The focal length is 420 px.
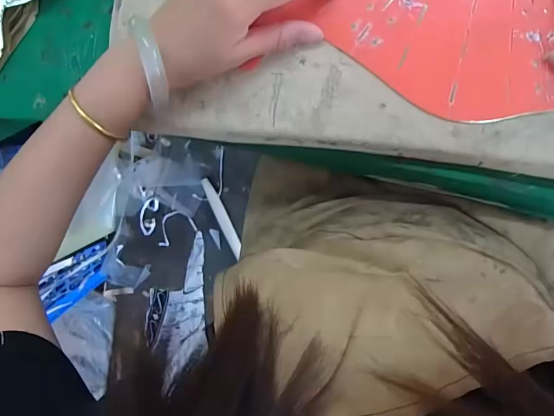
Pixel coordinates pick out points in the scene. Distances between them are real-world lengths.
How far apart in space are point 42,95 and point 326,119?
0.888 feet

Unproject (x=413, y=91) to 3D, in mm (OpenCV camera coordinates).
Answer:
(85, -76, 254)

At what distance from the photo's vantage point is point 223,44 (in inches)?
9.23

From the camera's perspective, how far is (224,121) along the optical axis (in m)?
0.289

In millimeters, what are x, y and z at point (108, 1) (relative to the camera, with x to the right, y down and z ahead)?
(-151, -172, 308)

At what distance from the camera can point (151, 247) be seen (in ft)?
3.747

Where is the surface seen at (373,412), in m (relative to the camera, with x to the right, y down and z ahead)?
(0.032, 0.074, 0.137)

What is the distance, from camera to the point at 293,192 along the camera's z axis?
41.7 cm

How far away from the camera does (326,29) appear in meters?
0.256

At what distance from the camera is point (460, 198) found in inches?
13.40

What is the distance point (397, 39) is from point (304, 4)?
0.213ft

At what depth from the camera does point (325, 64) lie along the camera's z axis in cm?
26.4

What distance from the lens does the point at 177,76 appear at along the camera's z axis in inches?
9.82

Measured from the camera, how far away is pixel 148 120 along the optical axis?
303 millimetres
